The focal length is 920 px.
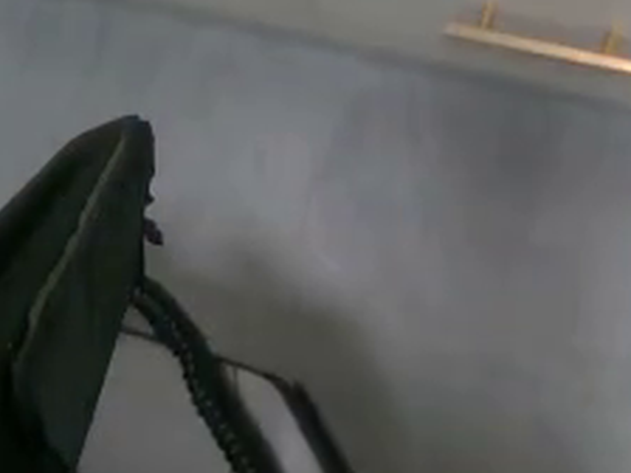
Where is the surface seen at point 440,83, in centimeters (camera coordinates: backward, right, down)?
(-86.6, 11.9, -14.7)

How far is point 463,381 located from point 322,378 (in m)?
0.122

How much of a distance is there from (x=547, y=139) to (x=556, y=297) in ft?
0.483

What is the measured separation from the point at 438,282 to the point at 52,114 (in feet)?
1.422

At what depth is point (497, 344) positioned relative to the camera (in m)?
0.777

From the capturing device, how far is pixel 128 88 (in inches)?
37.43

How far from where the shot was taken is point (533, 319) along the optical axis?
774 millimetres

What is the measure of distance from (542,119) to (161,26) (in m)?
0.404

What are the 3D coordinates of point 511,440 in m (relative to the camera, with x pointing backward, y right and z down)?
(-0.751, 0.160, 0.165)

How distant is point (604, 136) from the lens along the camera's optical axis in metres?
0.806

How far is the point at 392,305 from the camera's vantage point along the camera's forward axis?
0.812 metres

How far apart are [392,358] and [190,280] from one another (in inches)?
8.03

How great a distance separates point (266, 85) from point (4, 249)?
0.821 metres

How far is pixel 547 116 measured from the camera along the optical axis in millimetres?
825

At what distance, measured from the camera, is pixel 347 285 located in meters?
0.829

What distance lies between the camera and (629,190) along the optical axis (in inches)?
30.93

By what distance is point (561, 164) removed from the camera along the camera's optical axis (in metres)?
0.809

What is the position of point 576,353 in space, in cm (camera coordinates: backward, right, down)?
(-75.6, 21.6, 9.7)
